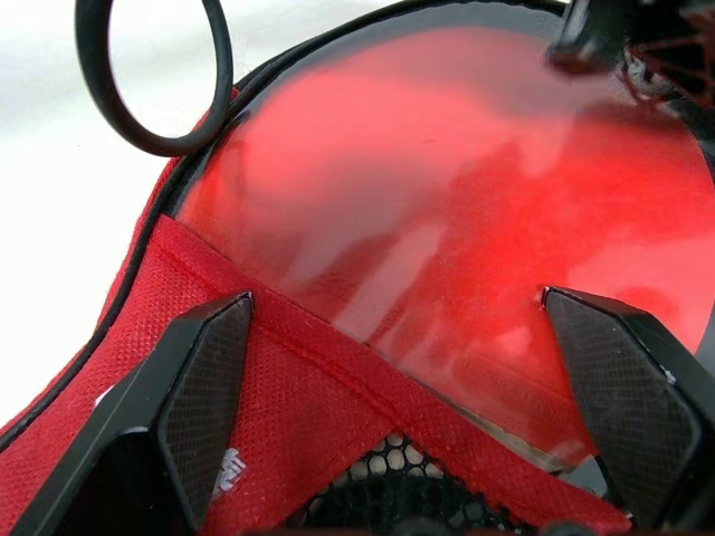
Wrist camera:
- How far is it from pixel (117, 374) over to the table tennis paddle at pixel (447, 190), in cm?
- approx 9.5 cm
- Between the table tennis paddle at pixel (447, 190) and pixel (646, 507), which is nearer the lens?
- Pixel (646, 507) is closest.
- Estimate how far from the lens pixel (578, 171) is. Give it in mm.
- 118 mm or so.
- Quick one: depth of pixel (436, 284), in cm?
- Depth: 10.9 cm.
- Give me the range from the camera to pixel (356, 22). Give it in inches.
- Around 6.5 in.
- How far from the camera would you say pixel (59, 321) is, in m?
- Maybe 0.124 m.
